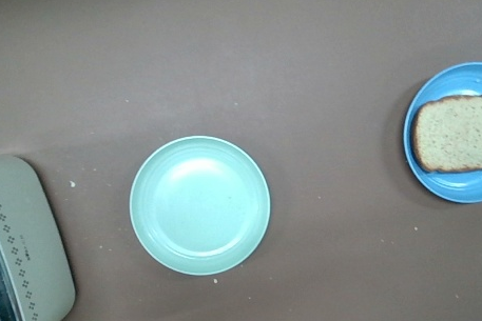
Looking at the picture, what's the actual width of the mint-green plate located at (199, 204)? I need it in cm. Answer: 20.0 centimetres.
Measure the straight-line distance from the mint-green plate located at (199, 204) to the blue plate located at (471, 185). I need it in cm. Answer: 40.5 centimetres.
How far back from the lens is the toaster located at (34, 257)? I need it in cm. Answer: 49.8 centimetres.
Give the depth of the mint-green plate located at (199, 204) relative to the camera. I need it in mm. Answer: 598 millimetres.
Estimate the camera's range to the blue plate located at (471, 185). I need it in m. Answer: 0.603 metres.
